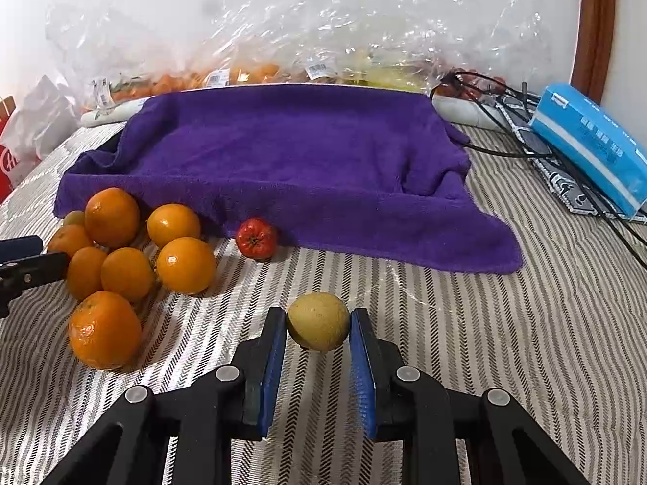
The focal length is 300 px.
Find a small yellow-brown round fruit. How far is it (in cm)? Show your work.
Pixel: (318, 318)
Opposite edges: (318, 292), (318, 350)
Apparent size = 350 - 292 = 58 px
Real size ≈ 2.3 cm
Depth = focal length · real size / apparent size = 300 · 2.3 / 58 = 11.9 cm
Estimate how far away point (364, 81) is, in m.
0.326
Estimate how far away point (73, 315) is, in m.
0.114
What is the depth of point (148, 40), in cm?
36.7
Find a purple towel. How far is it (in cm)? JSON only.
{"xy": [348, 168], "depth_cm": 23.8}
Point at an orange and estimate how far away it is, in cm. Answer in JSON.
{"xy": [104, 329], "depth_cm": 11.1}
